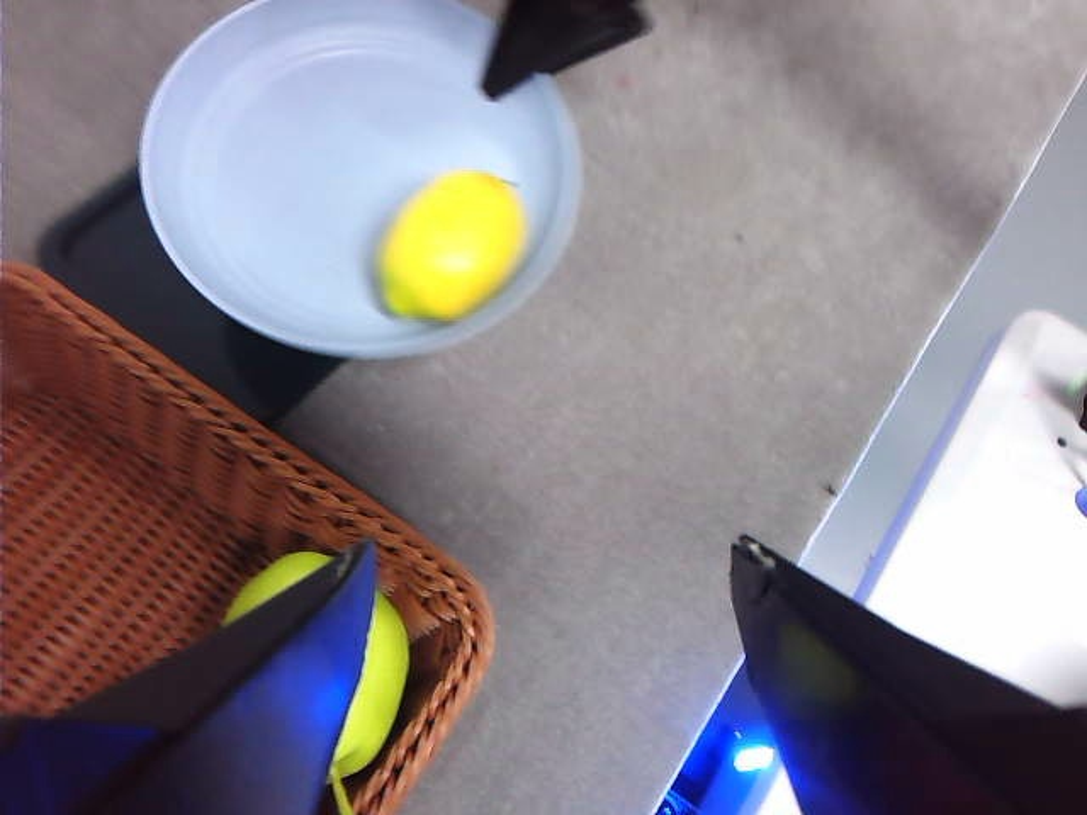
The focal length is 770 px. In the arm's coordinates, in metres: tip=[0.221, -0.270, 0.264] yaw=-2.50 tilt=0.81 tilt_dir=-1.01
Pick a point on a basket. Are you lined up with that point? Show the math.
Basket: pixel (148, 496)
Spot straight below the gripper: (510, 703)
Offset right in the image ≈ -0.172 m
Offset up in the image ≈ 0.089 m
Image right, in the arm's axes = (cos(yaw), sin(yaw)) = (cos(-2.50), sin(-2.50)) = (-0.801, -0.598)
Image up, in the arm's axes = (-sin(yaw), cos(yaw)) = (0.598, -0.801)
Move = offset right * image right + offset up * image up = -0.172 * (-0.801, -0.598) + 0.089 * (0.598, -0.801) = (0.191, 0.032) m
Goal = tip + move = (0.221, -0.270) + (0.191, 0.032) = (0.412, -0.238) m
Length of the move = sqrt(0.191^2 + 0.032^2) = 0.194 m
Lined up (within 0.02 m)? 0.194 >= 0.02, so no
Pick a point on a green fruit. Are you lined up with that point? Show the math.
Green fruit: pixel (371, 713)
Spot straight below the gripper: (510, 703)
Offset right in the image ≈ -0.022 m
Offset up in the image ≈ -0.027 m
Image right, in the arm's axes = (cos(yaw), sin(yaw)) = (cos(-2.50), sin(-2.50)) = (-0.801, -0.598)
Image up, in the arm's axes = (-sin(yaw), cos(yaw)) = (0.598, -0.801)
Move = offset right * image right + offset up * image up = -0.022 * (-0.801, -0.598) + (-0.027) * (0.598, -0.801) = (0.001, 0.035) m
Goal = tip + move = (0.221, -0.270) + (0.001, 0.035) = (0.222, -0.235) m
Length of the move = sqrt(0.001^2 + 0.035^2) = 0.035 m
Lined up (within 0.02 m)? 0.035 >= 0.02, so no
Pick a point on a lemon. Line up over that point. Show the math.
Lemon: pixel (432, 275)
Spot straight below the gripper: (510, 703)
Offset right in the image ≈ -0.044 m
Offset up in the image ≈ 0.193 m
Image right, in the arm's axes = (cos(yaw), sin(yaw)) = (cos(-2.50), sin(-2.50)) = (-0.801, -0.598)
Image up, in the arm's axes = (-sin(yaw), cos(yaw)) = (0.598, -0.801)
Move = offset right * image right + offset up * image up = -0.044 * (-0.801, -0.598) + 0.193 * (0.598, -0.801) = (0.151, -0.128) m
Goal = tip + move = (0.221, -0.270) + (0.151, -0.128) = (0.372, -0.398) m
Length of the move = sqrt(0.151^2 + (-0.128)^2) = 0.198 m
Lined up before moving (within 0.02 m)? 0.198 >= 0.02, so no
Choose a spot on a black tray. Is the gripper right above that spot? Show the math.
Black tray: pixel (104, 250)
Spot straight below the gripper: (510, 703)
Offset right in the image ≈ -0.223 m
Offset up in the image ≈ 0.226 m
Image right, in the arm's axes = (cos(yaw), sin(yaw)) = (cos(-2.50), sin(-2.50)) = (-0.801, -0.598)
Image up, in the arm's axes = (-sin(yaw), cos(yaw)) = (0.598, -0.801)
Move = offset right * image right + offset up * image up = -0.223 * (-0.801, -0.598) + 0.226 * (0.598, -0.801) = (0.314, -0.048) m
Goal = tip + move = (0.221, -0.270) + (0.314, -0.048) = (0.535, -0.318) m
Length of the move = sqrt(0.314^2 + (-0.048)^2) = 0.318 m
Lined up (within 0.02 m)? 0.318 >= 0.02, so no
